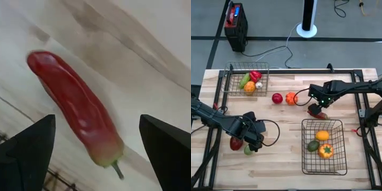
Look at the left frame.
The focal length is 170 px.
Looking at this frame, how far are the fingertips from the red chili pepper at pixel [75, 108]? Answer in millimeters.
About 43 millimeters.
